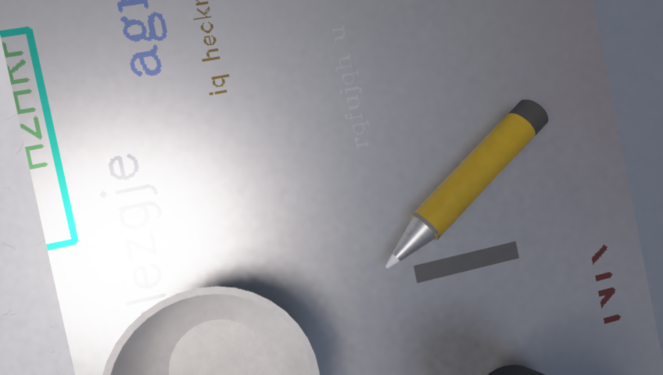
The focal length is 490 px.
In this image, the depth of the marker near (471, 178) is roughly 9.3 inches.
The picture puts the point at (440, 164) at a depth of 10.0 inches.
From the viewpoint of this photo, the point at (254, 17) is 9.4 inches away.
From the look of it, the point at (452, 116) is 10.0 inches from the camera.
Looking through the camera, the point at (407, 15) is about 9.9 inches away.
